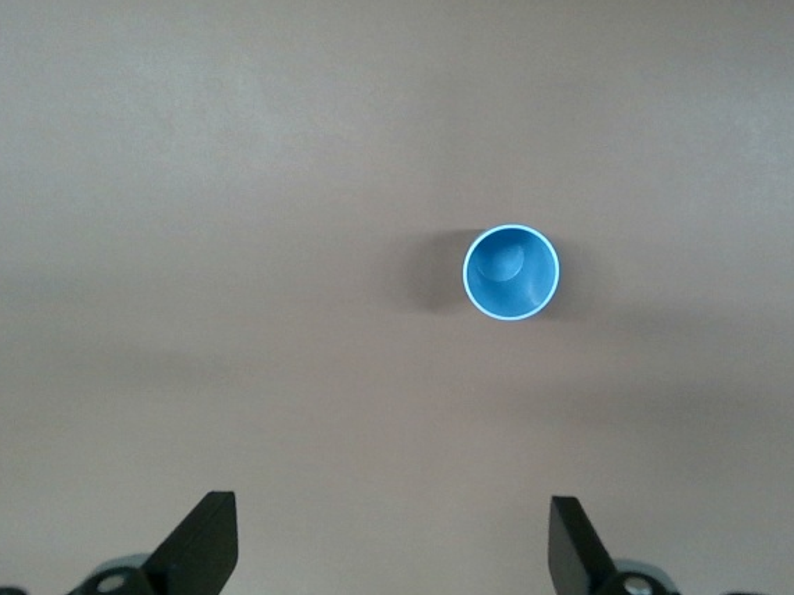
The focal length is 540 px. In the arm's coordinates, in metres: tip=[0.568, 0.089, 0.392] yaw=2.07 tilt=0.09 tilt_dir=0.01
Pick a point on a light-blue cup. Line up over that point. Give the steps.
Light-blue cup: pixel (511, 263)
Going straight down, the gripper lands at: (434, 295)
Gap right in the image: about 0.077 m
Gap up in the image: about 0.032 m
Image right, in the arm's axes = (cos(yaw), sin(yaw)) = (cos(2.07), sin(2.07)) = (-0.479, 0.878)
Image up, in the arm's axes = (-sin(yaw), cos(yaw)) = (-0.878, -0.479)
Move = gap right * image right + gap up * image up = 0.077 * (-0.479, 0.878) + 0.032 * (-0.878, -0.479) = (-0.065, 0.052) m
Goal = tip + move = (0.568, 0.089) + (-0.065, 0.052) = (0.503, 0.141) m
Length of the move = sqrt((-0.065)^2 + 0.052^2) = 0.083 m
Lined up to begin with (within 0.02 m)? 0.083 >= 0.02, so no
